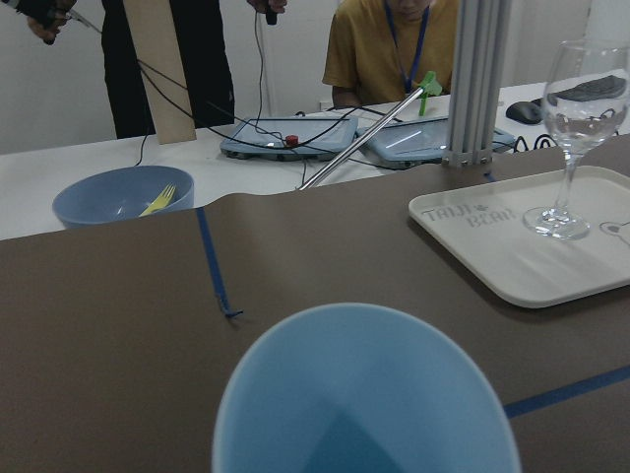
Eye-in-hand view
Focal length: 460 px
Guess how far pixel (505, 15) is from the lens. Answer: Approx. 567 mm
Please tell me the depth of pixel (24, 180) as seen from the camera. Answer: Approx. 949 mm
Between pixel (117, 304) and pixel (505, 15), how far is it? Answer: Approx. 558 mm
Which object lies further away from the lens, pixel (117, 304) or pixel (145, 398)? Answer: Pixel (117, 304)
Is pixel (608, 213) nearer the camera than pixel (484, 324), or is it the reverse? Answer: Pixel (484, 324)
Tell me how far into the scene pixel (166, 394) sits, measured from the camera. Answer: Approx. 340 mm
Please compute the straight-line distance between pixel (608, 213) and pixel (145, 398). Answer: Approx. 533 mm
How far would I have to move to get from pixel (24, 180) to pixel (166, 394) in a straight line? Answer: Approx. 820 mm
